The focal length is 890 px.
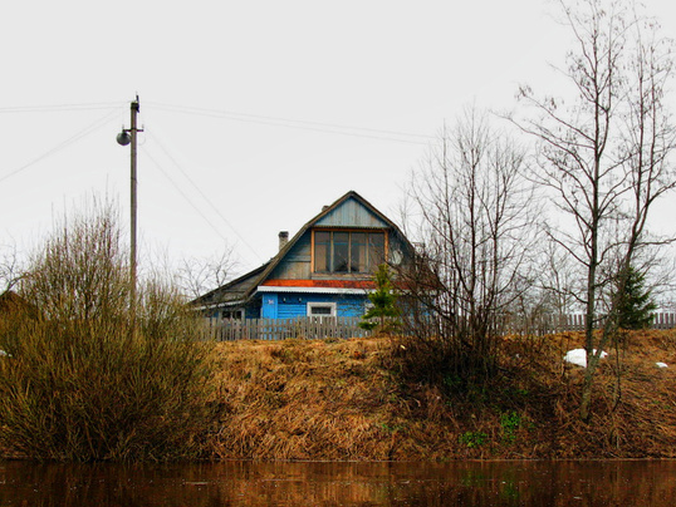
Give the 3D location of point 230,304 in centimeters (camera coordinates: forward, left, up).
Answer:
(4404, 532, -254)

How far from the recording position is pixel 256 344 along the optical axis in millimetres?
25917

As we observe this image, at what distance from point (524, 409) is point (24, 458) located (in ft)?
38.2

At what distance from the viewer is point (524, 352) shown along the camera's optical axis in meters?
23.6

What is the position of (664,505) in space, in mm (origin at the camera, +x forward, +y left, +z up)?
(10528, -3955, -3054)

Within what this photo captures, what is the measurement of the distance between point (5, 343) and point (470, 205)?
11.2 meters

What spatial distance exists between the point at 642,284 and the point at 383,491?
1577 centimetres

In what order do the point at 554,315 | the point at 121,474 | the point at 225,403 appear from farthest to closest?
1. the point at 554,315
2. the point at 225,403
3. the point at 121,474

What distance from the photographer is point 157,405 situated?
17535mm

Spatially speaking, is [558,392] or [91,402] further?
[558,392]

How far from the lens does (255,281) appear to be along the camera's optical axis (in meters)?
41.4

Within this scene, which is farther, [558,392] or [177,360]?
[558,392]

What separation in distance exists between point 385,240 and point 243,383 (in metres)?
18.5

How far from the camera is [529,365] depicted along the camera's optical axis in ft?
76.4

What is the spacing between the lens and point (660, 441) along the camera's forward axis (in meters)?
20.6

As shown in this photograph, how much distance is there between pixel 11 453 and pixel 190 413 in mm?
3563

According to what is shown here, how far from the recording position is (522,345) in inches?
931

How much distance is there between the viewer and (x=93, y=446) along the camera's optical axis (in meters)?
17.2

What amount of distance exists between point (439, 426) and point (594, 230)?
19.6ft

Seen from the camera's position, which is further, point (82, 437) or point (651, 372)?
point (651, 372)

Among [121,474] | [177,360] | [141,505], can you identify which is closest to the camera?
[141,505]

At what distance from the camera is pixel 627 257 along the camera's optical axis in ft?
69.0

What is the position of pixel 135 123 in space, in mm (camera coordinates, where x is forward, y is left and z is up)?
(27498, 6202, 3961)
